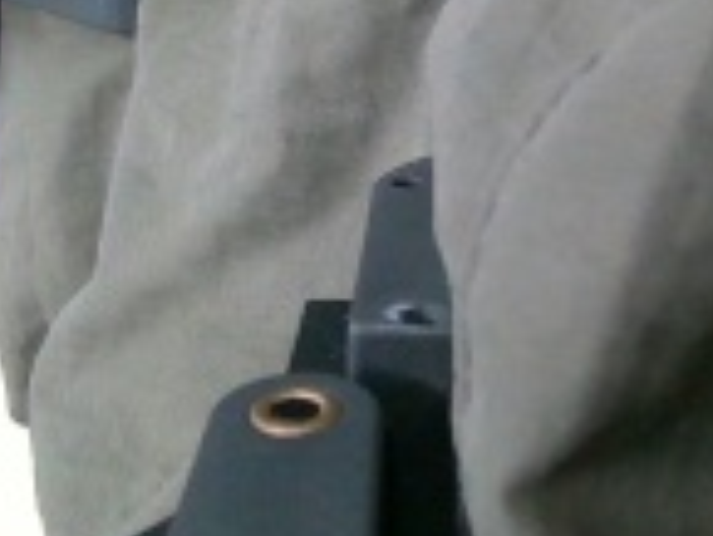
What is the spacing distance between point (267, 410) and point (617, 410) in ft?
0.076

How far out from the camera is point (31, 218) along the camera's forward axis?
21.2 cm

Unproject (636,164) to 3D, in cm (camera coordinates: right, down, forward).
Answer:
(1.8, -0.7, 6.8)

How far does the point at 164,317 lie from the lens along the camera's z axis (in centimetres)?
16.1

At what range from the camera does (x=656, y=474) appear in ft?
0.233

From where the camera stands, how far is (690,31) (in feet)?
0.223

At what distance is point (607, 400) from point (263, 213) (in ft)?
0.272

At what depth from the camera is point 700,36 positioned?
6.8 cm

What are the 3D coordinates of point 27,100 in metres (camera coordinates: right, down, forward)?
(-0.063, -0.033, 0.210)

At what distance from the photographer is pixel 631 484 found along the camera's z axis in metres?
0.071

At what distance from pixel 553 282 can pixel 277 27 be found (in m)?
0.082

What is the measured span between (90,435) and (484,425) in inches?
4.42

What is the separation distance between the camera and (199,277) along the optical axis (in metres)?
0.155

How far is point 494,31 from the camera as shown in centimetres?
8.3

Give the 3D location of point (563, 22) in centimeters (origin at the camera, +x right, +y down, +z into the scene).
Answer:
(1.6, -1.9, 8.0)

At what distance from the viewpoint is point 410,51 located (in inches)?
5.02

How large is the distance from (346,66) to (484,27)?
51mm

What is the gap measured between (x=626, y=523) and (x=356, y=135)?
74 mm
